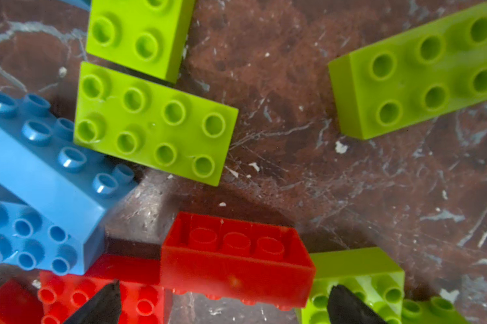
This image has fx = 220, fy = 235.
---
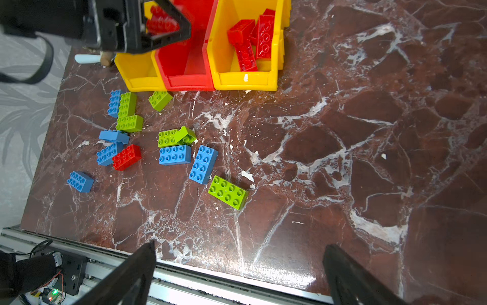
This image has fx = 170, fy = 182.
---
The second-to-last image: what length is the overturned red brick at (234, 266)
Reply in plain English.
The maximum extent of the overturned red brick at (234, 266) is roughly 6.3 centimetres.

